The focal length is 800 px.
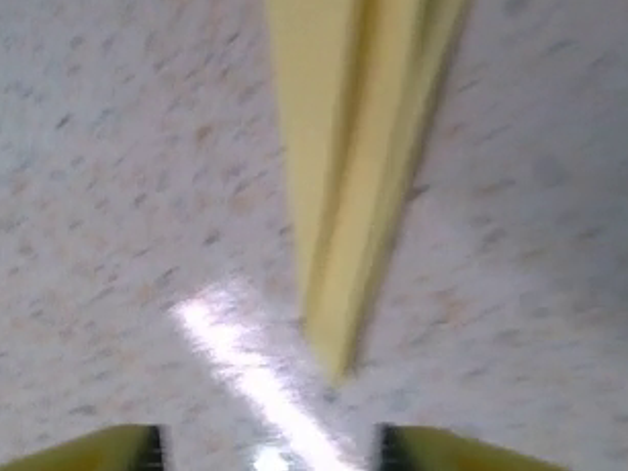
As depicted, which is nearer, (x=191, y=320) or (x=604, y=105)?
(x=604, y=105)

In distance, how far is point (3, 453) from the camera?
0.22 metres

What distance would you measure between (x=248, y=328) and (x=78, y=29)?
0.10 metres

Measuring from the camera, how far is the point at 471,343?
0.16 meters

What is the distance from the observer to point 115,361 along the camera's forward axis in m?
0.20

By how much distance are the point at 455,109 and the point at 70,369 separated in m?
0.12

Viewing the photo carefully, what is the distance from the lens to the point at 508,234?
159 mm

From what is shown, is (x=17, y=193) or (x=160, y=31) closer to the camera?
(x=160, y=31)

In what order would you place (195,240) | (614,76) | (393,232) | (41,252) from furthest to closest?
(41,252) → (195,240) → (393,232) → (614,76)

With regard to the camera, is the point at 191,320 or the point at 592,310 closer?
the point at 592,310

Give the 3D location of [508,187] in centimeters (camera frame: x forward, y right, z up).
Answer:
(15.9, 3.8, 1.0)

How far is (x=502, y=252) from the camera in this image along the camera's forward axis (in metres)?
0.16

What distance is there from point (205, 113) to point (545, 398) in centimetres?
9.9

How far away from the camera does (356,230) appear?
0.17 m

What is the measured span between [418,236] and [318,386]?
4.0 centimetres

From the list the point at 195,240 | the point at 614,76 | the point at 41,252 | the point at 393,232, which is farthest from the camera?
the point at 41,252

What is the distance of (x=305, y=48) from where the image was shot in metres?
0.18

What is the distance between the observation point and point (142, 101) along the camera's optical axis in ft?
0.66

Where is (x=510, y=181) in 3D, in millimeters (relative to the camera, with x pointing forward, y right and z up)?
(159, 38, 11)

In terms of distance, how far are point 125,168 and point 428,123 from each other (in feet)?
0.27

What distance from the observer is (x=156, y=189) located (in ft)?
0.66

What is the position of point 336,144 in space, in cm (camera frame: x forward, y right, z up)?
(17.6, 0.5, 2.0)

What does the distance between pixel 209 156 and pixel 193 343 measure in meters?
0.04
